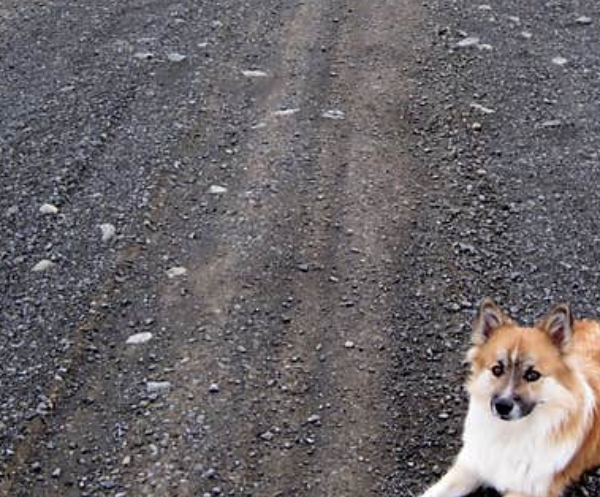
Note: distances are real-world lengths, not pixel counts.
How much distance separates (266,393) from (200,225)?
1.46 metres

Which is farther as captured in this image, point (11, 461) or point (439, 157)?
point (439, 157)

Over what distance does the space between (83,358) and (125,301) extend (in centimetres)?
46

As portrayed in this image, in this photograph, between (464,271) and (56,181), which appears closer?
(464,271)

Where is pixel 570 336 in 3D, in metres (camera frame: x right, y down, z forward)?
(0.98, 0.31, 4.06)

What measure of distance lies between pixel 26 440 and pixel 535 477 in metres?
1.98

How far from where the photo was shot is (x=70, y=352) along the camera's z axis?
5.02 metres

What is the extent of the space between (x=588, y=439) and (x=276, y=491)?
1.16 meters

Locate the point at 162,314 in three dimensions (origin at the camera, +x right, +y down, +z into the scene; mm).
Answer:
(-635, 300, 5253)

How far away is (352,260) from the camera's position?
5550 mm

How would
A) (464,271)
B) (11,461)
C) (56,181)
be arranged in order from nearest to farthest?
1. (11,461)
2. (464,271)
3. (56,181)

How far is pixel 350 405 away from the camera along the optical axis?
463cm

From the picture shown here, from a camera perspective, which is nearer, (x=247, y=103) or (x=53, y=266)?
(x=53, y=266)

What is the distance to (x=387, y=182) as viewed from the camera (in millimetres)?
6186

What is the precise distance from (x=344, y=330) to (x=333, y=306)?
7.7 inches

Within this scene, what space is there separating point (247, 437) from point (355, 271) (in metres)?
1.25

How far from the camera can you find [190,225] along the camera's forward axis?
19.5 feet

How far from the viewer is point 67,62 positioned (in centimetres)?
785

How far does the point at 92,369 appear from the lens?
4908mm

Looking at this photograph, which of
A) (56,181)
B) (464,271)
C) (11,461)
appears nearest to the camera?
(11,461)

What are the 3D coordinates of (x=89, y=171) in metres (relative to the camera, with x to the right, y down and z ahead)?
(-1.21, -0.44, 6.47)

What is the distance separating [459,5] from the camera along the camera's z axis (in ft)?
27.5

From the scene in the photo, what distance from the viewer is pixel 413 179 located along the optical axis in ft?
20.3
